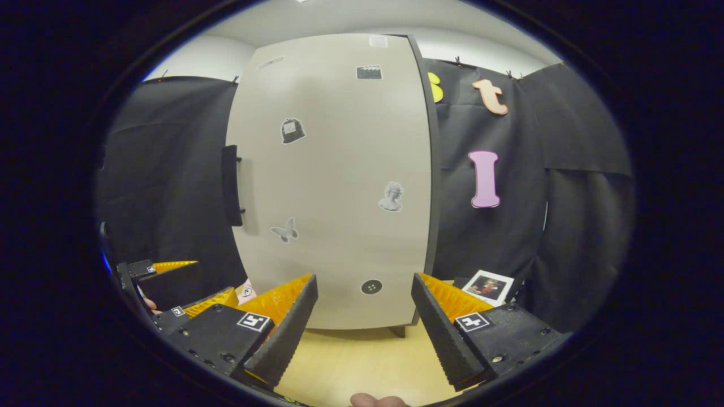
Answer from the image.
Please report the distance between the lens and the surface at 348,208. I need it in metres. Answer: I'd estimate 0.272 metres.
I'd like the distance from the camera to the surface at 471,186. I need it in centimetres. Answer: The depth is 73.8 centimetres.
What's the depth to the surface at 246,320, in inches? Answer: 2.4 inches.
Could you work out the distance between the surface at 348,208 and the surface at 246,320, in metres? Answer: Best guess: 0.225 metres.
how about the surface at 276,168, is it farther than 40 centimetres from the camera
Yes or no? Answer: No
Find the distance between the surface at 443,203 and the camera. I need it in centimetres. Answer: Looks like 78.1 centimetres.
